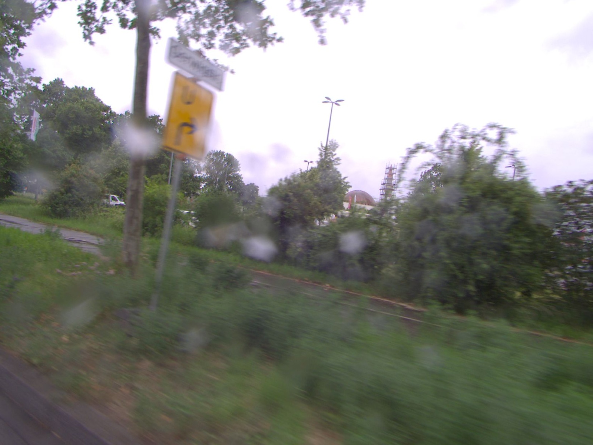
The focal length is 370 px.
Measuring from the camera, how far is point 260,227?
12715 millimetres

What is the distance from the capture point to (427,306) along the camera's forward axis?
868 cm

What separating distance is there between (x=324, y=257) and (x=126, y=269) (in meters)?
6.58

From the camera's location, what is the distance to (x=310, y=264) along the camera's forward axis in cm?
1210

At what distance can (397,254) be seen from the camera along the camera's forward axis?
10.6 metres

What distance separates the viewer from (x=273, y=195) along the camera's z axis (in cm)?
1241

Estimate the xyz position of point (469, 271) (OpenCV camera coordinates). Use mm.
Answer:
(3617, 987, 7581)

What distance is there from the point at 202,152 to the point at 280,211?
831 centimetres

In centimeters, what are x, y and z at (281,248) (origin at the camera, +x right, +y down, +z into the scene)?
(-55, 89, 1319)

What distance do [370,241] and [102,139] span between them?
70.3m

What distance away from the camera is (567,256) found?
29.1 ft

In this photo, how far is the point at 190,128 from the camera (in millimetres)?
3765

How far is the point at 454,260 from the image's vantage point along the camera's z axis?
25.4 feet

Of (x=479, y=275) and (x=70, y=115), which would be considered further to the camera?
(x=70, y=115)

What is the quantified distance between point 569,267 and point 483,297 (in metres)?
3.27

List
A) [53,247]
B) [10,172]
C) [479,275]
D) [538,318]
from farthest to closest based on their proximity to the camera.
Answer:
[10,172] > [53,247] > [538,318] > [479,275]

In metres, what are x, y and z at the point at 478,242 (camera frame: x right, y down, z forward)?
(3.82, 0.40, 7.60)

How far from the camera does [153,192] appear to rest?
1673cm

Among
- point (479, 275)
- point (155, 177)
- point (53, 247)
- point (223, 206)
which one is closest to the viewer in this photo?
point (479, 275)

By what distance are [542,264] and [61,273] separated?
34.1ft

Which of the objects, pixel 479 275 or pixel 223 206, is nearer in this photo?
pixel 479 275

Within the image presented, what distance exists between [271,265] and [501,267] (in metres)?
6.93
